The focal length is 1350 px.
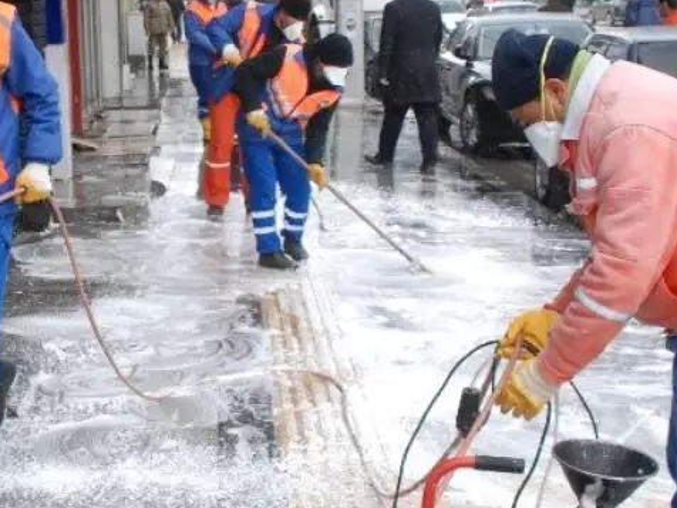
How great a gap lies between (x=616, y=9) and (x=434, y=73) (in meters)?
19.8

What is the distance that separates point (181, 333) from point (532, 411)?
369cm

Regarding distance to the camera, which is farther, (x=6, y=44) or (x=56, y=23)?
(x=56, y=23)

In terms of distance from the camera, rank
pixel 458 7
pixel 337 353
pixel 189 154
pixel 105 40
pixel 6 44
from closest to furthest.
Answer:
pixel 6 44, pixel 337 353, pixel 189 154, pixel 105 40, pixel 458 7

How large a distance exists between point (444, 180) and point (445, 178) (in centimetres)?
12

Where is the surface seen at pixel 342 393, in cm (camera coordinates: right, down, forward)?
(1, 58, 561)

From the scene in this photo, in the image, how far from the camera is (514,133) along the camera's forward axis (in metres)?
15.1

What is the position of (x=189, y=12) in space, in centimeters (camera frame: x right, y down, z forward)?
(-164, -268, 1483)

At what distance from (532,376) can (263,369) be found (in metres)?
3.05

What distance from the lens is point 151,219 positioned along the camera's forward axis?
1008cm

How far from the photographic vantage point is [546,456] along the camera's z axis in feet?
17.8

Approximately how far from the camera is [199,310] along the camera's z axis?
7.25 m

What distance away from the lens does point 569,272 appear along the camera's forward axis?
28.3 feet

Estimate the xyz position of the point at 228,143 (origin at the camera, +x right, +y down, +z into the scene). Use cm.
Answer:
(-80, -80, 972)

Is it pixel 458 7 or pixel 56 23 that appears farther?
pixel 458 7

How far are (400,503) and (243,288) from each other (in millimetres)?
3257

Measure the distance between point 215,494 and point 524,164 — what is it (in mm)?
10340

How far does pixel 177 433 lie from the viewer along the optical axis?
529 cm

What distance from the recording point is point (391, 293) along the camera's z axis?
25.9ft

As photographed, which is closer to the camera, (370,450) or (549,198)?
(370,450)

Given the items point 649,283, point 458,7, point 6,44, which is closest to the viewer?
point 649,283

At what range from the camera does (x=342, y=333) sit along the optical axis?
22.6 ft

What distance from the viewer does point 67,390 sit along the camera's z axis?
5.75 meters
